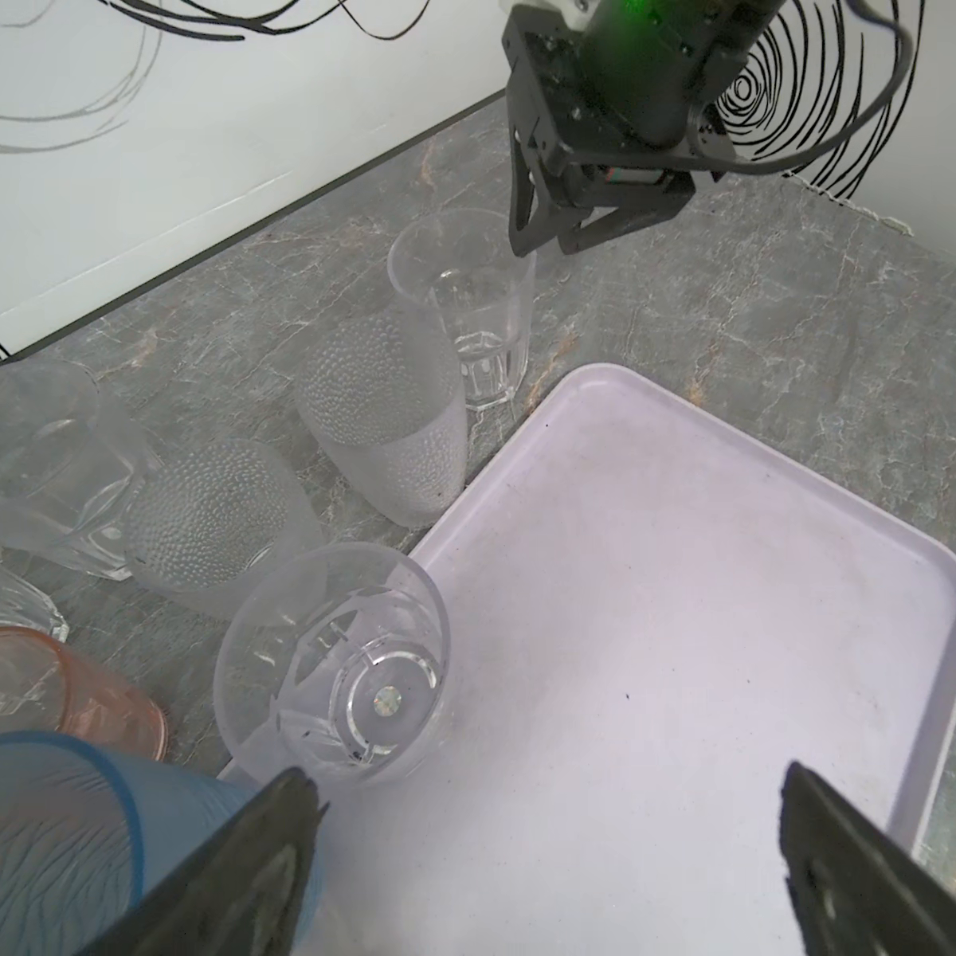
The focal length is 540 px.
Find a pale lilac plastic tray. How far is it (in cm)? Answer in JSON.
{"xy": [706, 622], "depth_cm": 29.2}
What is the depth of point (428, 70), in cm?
52.9
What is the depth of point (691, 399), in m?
0.37
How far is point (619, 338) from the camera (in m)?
0.40
